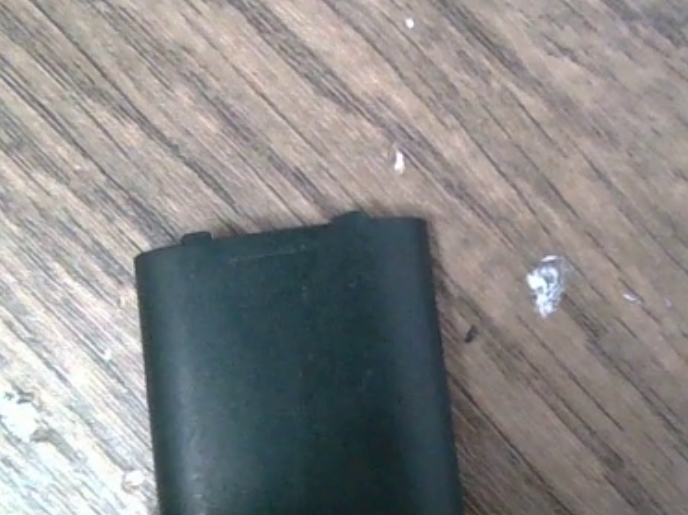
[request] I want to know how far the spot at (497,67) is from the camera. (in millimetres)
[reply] 99 mm, roughly.
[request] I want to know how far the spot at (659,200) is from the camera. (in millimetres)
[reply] 96 mm, roughly.
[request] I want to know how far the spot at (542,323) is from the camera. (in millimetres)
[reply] 96 mm, roughly.
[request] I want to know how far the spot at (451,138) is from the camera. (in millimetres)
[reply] 99 mm, roughly.
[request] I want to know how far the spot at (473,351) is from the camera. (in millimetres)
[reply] 96 mm, roughly.
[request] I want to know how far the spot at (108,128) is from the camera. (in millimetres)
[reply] 103 mm, roughly.
